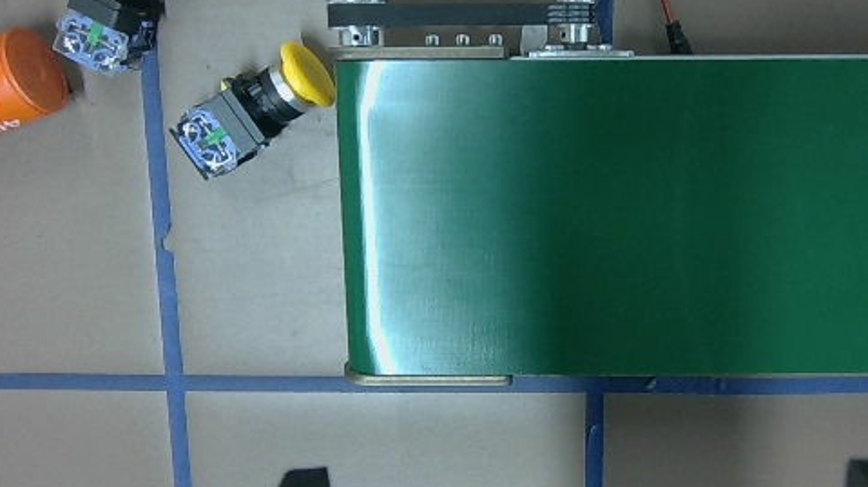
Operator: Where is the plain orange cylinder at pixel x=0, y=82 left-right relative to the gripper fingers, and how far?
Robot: Probably 10.4 in to the left.
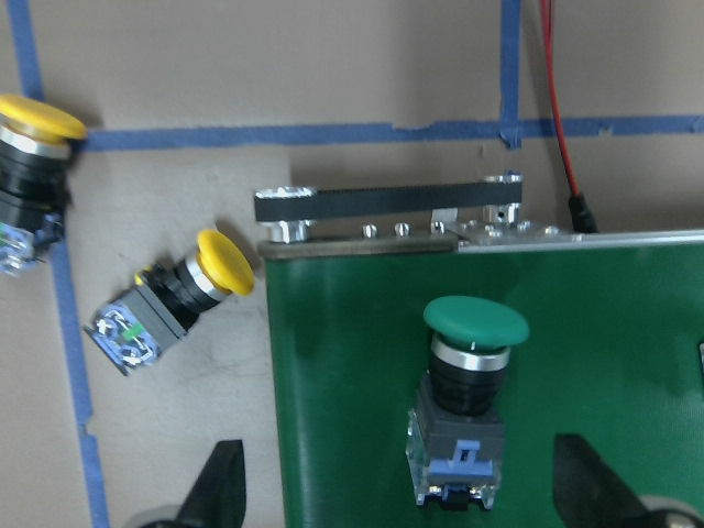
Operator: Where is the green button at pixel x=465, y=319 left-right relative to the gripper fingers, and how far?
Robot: Probably 1.2 in to the right.
